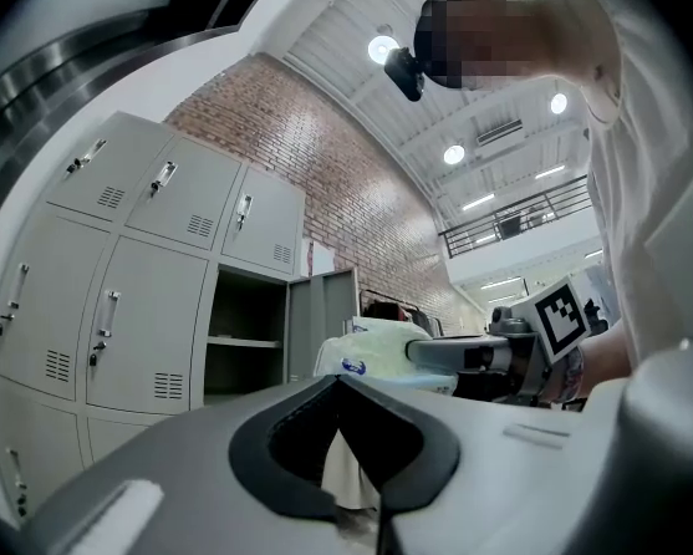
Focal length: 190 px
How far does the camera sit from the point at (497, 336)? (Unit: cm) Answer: 17 cm
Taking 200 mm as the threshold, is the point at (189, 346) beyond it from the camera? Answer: yes
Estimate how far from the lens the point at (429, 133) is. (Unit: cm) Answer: 357 cm
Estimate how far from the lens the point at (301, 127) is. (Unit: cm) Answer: 173 cm
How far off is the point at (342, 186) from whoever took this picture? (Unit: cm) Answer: 194 cm
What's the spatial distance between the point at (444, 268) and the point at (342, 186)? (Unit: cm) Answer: 360 cm
